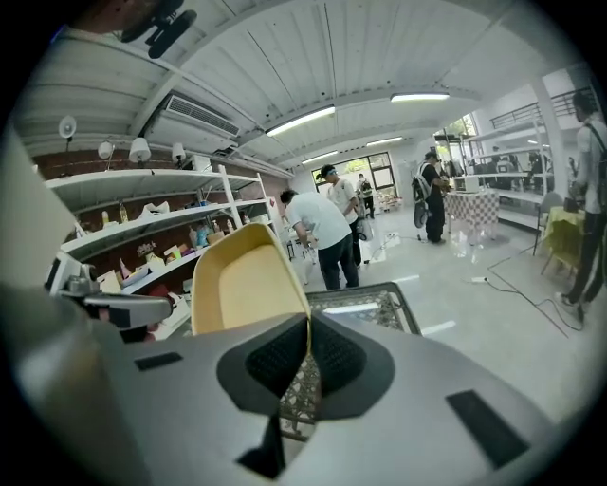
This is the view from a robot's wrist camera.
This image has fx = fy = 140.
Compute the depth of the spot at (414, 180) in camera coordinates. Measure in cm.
approx. 190.3 centimeters
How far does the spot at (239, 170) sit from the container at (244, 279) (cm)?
approx. 380.6 centimeters
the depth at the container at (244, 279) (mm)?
approx. 167 millimeters
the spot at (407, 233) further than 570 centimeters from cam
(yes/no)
no
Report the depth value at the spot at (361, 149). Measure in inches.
approx. 174.0 inches
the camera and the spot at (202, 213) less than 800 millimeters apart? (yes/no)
no
